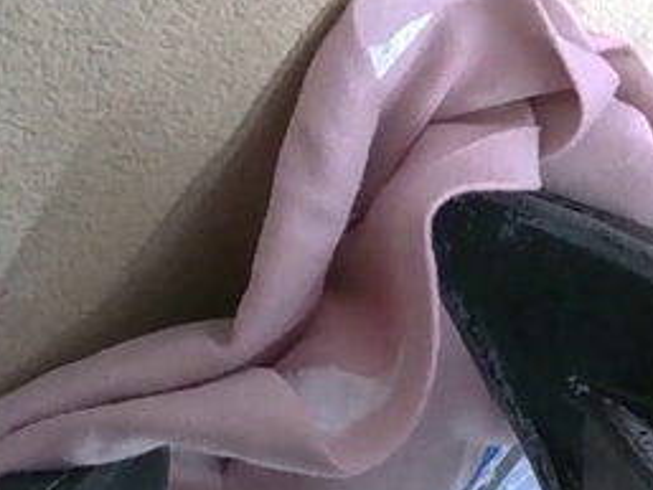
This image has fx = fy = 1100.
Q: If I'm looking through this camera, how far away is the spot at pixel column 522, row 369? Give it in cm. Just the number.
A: 15.3
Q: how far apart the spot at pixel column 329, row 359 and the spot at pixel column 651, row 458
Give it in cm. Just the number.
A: 4.1
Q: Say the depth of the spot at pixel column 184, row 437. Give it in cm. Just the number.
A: 12.8
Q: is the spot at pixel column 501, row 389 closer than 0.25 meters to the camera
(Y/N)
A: Y
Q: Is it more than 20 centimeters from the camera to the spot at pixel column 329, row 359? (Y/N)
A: N
